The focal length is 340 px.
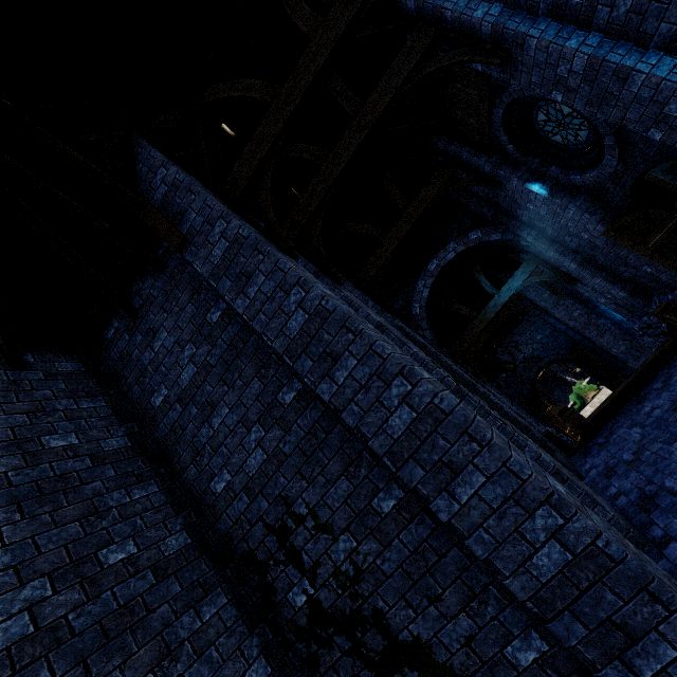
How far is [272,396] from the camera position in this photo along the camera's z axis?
13.3 ft

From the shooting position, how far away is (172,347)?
4.79 meters

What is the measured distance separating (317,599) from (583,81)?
750cm

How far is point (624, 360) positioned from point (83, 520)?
62.4ft

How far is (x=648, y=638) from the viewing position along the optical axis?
2.30 meters

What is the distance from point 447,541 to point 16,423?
4837 mm

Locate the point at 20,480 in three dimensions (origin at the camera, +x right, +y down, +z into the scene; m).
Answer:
(-3.22, 1.44, 3.43)

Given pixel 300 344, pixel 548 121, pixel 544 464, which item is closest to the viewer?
pixel 300 344

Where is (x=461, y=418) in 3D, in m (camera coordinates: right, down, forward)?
(1.06, 0.69, 2.90)

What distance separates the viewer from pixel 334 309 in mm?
3492

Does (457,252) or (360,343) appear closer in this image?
(360,343)

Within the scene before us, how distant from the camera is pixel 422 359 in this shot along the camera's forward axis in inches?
196

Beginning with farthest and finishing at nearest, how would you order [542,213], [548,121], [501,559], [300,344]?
[542,213], [548,121], [300,344], [501,559]

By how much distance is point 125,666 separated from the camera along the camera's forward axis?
2803 millimetres

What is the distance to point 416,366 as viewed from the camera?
354 cm

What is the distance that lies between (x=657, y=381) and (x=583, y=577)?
21.2 ft

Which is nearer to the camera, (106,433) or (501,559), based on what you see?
(501,559)

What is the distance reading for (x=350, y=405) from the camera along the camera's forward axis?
3.32 m

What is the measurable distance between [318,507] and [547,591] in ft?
6.92

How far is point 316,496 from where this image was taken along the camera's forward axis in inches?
145

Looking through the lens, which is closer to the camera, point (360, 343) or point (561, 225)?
point (360, 343)

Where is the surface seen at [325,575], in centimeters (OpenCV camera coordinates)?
(-14, 250, 357)

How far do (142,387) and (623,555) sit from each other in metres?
5.59
